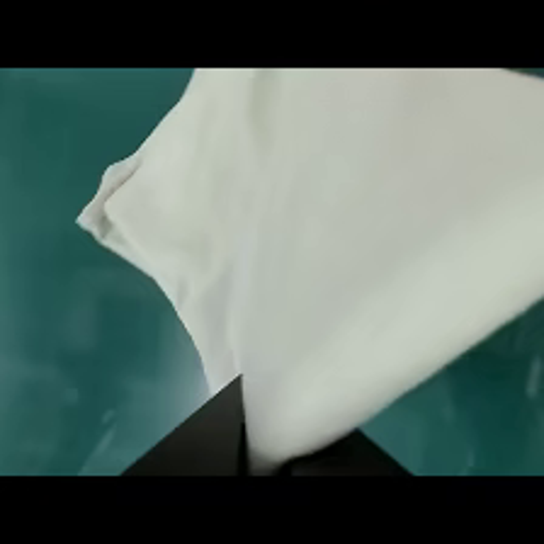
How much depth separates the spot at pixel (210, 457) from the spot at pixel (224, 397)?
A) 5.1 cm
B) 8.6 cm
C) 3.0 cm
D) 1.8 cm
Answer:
C) 3.0 cm
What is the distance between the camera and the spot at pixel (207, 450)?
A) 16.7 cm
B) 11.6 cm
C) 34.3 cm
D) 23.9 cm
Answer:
B) 11.6 cm
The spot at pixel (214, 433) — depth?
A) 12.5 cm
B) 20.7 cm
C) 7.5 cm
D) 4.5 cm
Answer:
A) 12.5 cm
